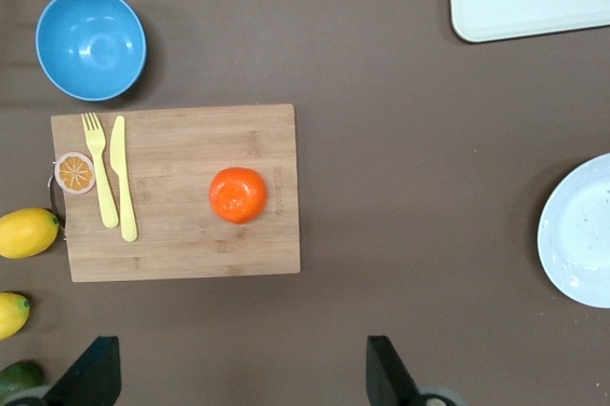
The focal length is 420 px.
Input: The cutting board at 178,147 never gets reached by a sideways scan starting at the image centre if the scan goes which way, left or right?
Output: Right
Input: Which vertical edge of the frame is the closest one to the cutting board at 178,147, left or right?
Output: Left
